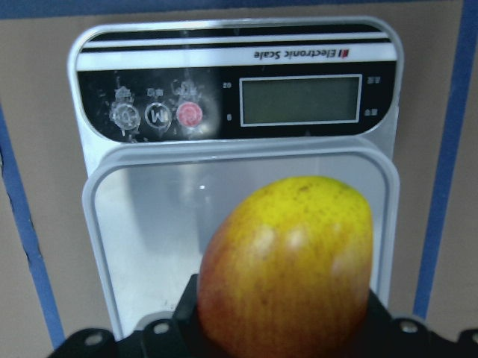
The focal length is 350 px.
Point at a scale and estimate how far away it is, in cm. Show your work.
Position in the image: (198, 112)
Opposite edges: (85, 185), (392, 151)
Size in pixels = sqrt((392 - 85)**2 + (185 - 151)**2) = 309 px
Real size ~ 16.7 cm
Distance = focal length * real size / size in pixels = 350 * 16.7 / 309 = 18.9 cm
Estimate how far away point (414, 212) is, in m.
0.215
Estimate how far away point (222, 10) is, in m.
0.171
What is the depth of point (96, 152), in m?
0.188
